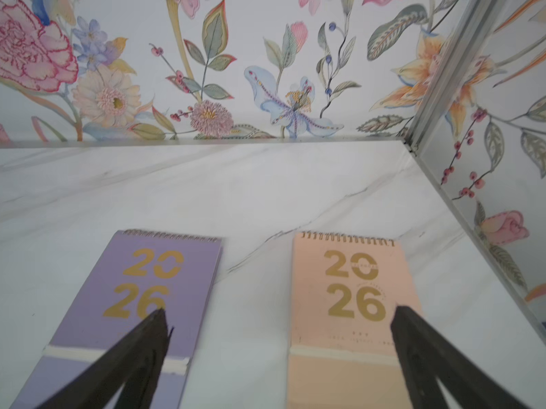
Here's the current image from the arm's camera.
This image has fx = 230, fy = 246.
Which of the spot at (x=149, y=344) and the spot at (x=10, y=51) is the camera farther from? the spot at (x=10, y=51)
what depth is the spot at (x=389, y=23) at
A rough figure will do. about 38cm
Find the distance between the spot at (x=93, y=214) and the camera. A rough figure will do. about 37cm
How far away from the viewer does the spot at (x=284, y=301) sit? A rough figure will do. about 29cm
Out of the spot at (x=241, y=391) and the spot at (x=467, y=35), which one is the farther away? the spot at (x=467, y=35)
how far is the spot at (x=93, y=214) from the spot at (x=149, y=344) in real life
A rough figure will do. about 37cm
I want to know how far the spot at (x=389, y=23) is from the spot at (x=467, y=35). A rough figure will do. about 14cm
